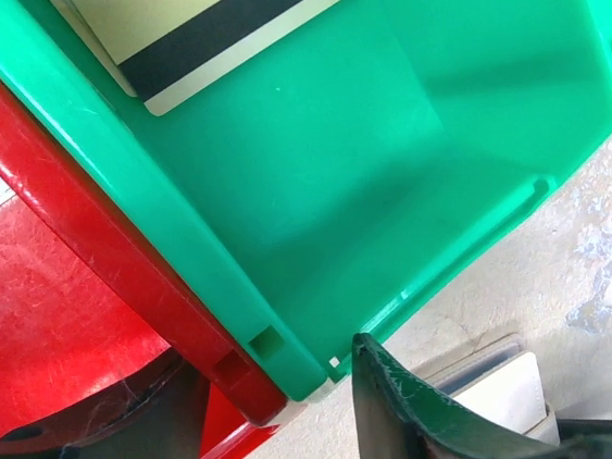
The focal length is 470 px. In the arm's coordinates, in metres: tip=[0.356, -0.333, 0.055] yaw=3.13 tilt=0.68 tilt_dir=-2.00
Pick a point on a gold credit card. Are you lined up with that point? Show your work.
Gold credit card: at (177, 42)
Where the gripper would land if lowered straight down: (280, 344)
Error right in the image ≈ -0.026 m
Error up in the image ≈ 0.092 m
Image right, in the arm's axes = (cos(yaw), sin(yaw)) = (cos(3.13), sin(3.13)) = (-1.000, 0.012)
Image up, in the arm's axes = (-sin(yaw), cos(yaw)) = (-0.012, -1.000)
Move = error right × image right + error up × image up = -0.026 × (-1.000, 0.012) + 0.092 × (-0.012, -1.000) = (0.025, -0.092) m
New position = tip + move = (0.356, -0.333) + (0.025, -0.092) = (0.381, -0.425) m
Length of the move = √(0.025² + (-0.092)²) = 0.095 m
Lined up (within 0.02 m)? 0.095 ≥ 0.02, so no
